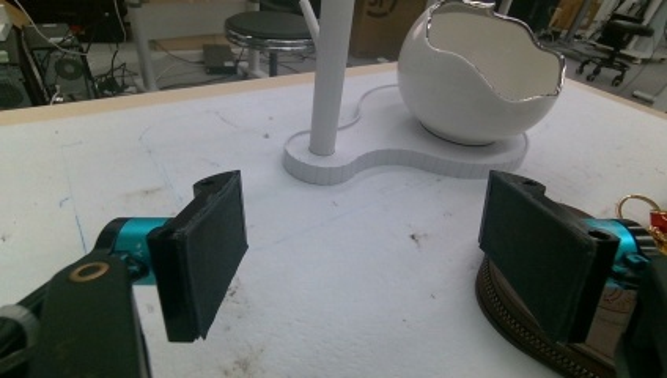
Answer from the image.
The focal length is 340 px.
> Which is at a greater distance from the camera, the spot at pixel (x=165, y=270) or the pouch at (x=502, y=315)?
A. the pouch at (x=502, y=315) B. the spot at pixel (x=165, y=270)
A
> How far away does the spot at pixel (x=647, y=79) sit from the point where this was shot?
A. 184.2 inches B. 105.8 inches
B
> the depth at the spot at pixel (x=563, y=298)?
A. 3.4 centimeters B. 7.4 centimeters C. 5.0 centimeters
B
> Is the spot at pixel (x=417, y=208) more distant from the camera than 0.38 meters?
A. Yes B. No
B
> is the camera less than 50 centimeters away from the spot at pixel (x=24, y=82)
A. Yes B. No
B
